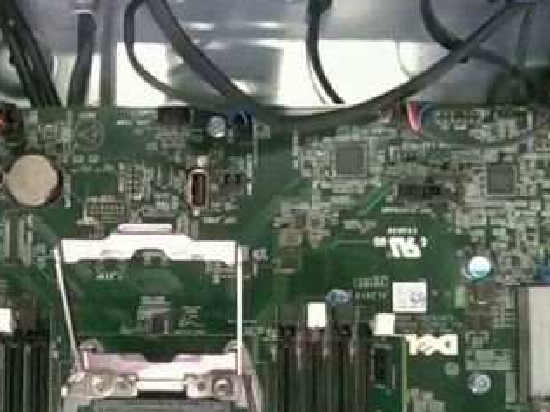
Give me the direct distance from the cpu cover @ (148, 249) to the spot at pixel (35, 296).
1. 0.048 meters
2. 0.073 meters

1

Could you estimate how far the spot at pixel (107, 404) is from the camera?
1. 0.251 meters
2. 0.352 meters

1

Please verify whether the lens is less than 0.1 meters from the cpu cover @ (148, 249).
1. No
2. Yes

1

